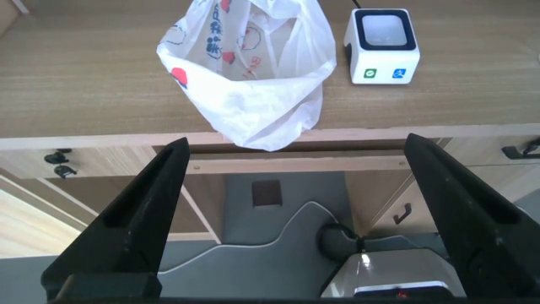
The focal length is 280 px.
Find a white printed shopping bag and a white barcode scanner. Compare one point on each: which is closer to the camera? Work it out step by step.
White printed shopping bag: pixel (249, 72), depth ≈ 47.2 cm
White barcode scanner: pixel (382, 46), depth ≈ 41.9 cm
Compare the depths: 41.9 < 47.2
Closer to the camera: white barcode scanner
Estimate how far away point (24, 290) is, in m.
1.064
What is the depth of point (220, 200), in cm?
103.8
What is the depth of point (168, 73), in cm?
47.7
